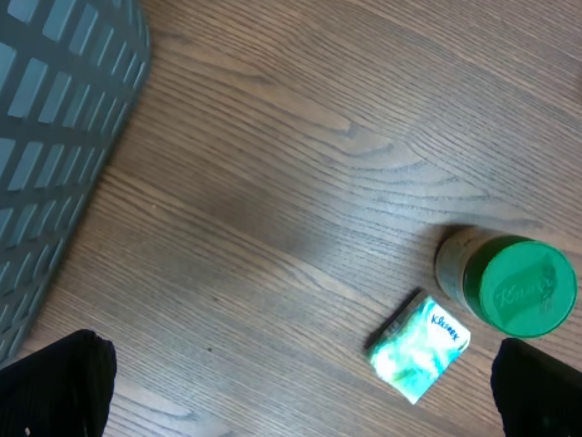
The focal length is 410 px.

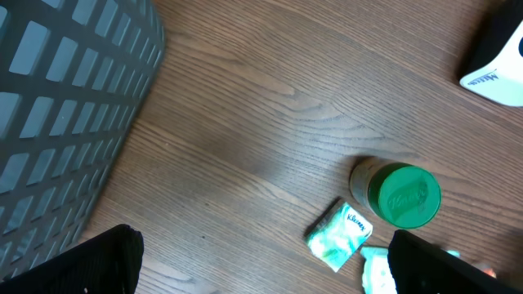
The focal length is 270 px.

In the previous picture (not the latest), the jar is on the right.
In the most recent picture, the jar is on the right.
